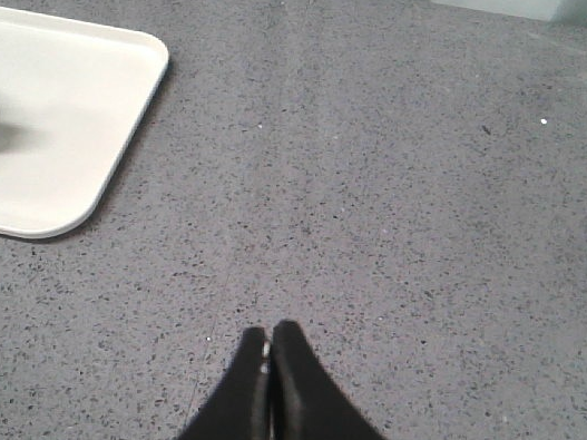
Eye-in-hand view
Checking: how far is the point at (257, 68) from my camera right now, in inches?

I'd estimate 18.4 inches.

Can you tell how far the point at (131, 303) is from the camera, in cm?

About 31.2 centimetres.

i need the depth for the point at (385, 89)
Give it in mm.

It's about 468 millimetres away.

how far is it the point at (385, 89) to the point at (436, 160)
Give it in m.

Straight line: 0.087 metres.

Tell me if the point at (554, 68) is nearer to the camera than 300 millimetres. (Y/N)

N

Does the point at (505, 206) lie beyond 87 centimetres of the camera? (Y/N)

N

